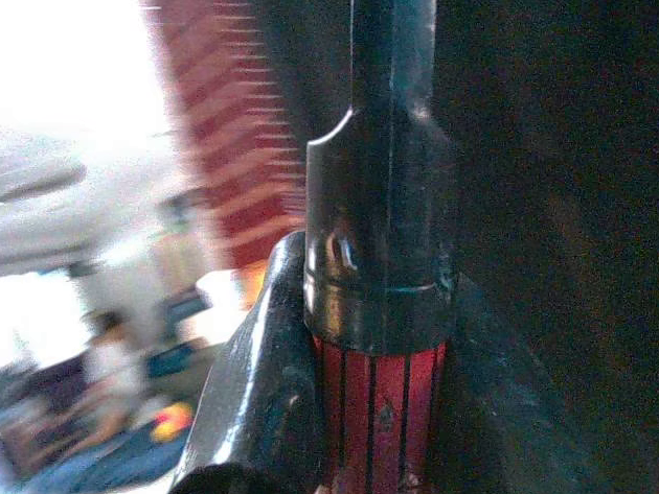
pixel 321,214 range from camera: 0.061 metres
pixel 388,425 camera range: 0.062 metres
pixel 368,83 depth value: 0.059 metres
